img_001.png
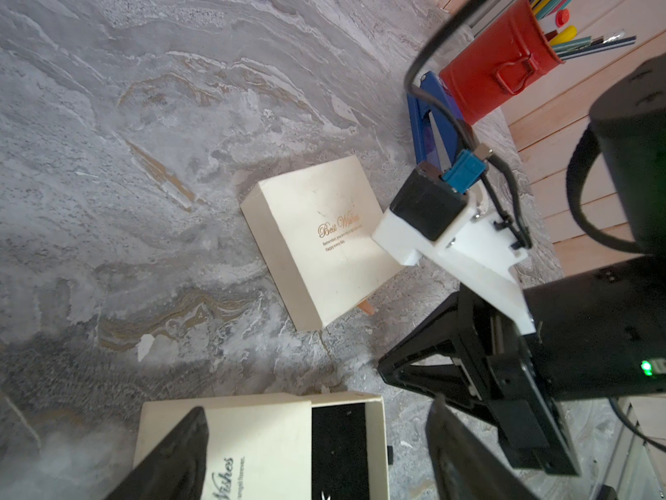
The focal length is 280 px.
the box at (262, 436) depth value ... 0.130m
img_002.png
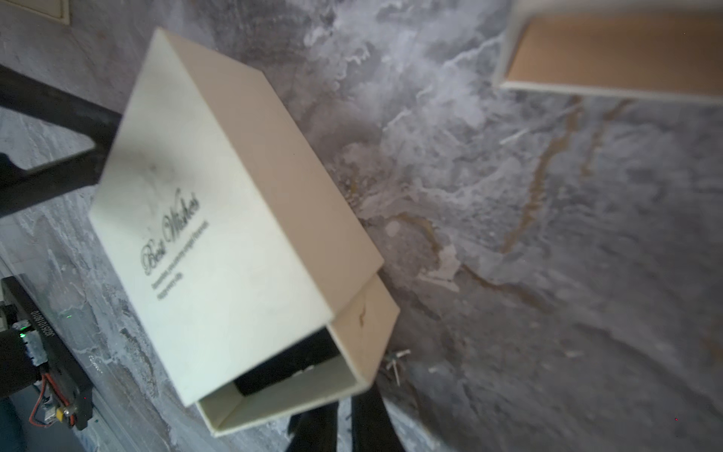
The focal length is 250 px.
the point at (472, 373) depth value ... 0.079m
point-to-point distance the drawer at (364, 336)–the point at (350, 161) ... 0.051m
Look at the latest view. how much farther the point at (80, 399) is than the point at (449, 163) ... 0.175m
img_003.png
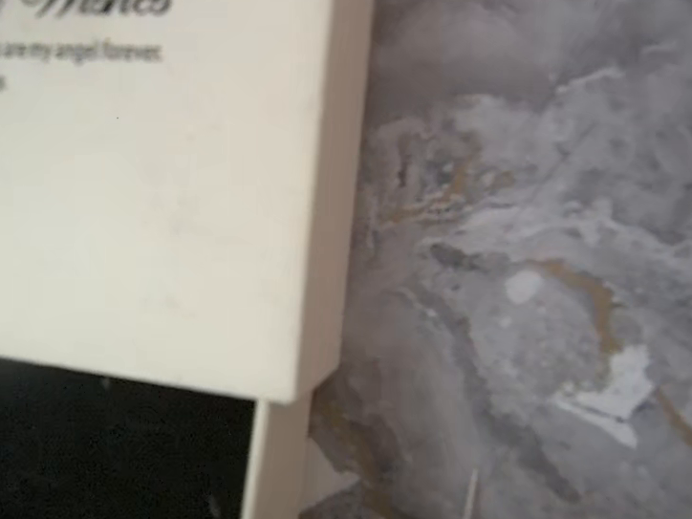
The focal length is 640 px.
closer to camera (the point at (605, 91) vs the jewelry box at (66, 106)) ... the jewelry box at (66, 106)
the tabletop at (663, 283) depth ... 0.102m
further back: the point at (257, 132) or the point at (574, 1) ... the point at (574, 1)
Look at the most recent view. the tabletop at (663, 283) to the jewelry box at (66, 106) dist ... 0.089m
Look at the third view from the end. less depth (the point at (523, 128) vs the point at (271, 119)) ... the point at (271, 119)
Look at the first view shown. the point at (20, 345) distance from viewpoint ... 0.115m
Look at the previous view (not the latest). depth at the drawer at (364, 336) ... 0.066m
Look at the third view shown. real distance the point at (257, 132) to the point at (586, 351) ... 0.058m
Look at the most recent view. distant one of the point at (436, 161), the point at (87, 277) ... the point at (436, 161)
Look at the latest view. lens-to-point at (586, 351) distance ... 0.102m
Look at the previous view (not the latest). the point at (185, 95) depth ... 0.068m
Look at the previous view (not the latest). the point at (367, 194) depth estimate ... 0.084m
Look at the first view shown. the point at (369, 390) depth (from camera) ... 0.214m
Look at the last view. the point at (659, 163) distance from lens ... 0.104m
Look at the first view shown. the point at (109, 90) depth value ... 0.163m
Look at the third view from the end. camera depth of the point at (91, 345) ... 0.129m
